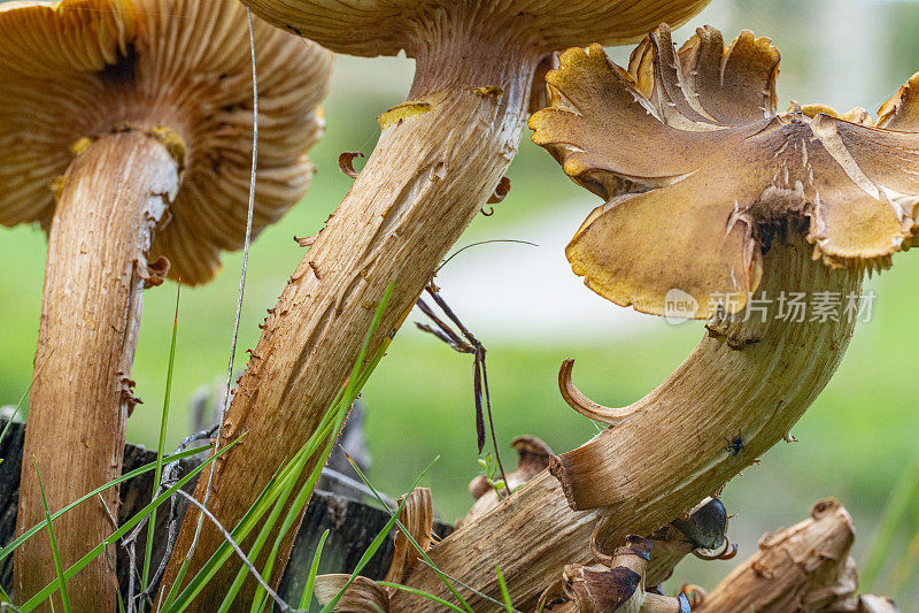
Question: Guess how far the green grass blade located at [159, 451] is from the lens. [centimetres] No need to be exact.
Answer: 15

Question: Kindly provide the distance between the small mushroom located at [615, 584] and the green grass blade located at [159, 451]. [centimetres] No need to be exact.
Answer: 7

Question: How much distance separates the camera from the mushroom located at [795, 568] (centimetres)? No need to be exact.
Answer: 19

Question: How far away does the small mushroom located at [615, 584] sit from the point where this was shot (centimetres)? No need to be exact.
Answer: 15

